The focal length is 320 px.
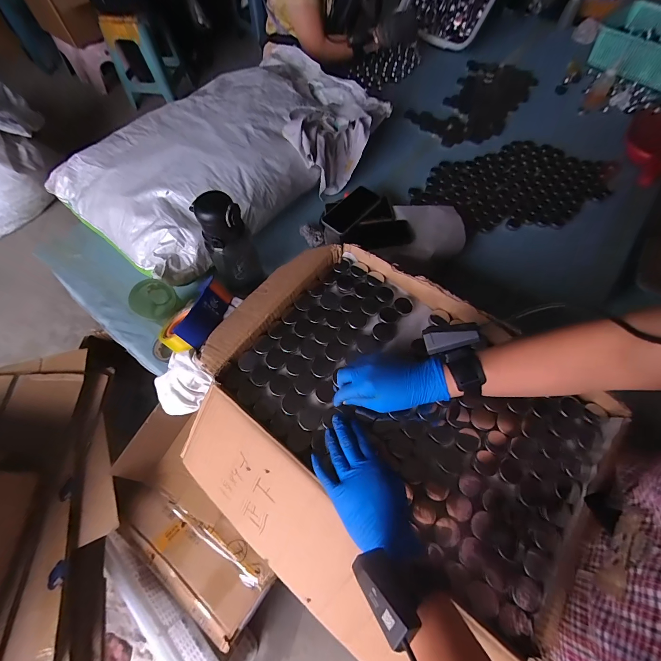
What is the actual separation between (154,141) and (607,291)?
4.178 feet

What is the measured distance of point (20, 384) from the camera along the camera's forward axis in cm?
84.0

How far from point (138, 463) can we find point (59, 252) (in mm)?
607

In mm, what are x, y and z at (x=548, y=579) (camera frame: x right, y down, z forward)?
(262, 299, 381)

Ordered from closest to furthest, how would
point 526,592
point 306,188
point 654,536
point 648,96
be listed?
1. point 654,536
2. point 526,592
3. point 306,188
4. point 648,96

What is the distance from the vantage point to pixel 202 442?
1.625 feet

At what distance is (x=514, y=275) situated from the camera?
35.56 inches

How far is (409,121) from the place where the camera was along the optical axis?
1074 millimetres

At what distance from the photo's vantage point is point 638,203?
0.85 m

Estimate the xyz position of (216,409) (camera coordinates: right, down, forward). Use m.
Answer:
(-0.171, 0.119, 0.477)

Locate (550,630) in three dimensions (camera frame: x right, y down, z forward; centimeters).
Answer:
(24.4, 33.3, 35.2)

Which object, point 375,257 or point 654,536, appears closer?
point 654,536

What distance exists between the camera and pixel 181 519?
82.3cm

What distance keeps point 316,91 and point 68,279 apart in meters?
0.90

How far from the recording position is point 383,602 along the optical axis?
0.917 feet

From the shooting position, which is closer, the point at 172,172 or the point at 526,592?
the point at 526,592

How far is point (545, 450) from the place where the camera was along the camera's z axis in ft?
1.49

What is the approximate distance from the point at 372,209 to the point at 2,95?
8.036ft

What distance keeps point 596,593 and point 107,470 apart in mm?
924

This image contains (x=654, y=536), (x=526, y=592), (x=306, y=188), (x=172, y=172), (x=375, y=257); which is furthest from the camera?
(x=306, y=188)

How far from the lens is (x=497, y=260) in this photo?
897mm

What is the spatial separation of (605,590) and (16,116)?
2887 mm
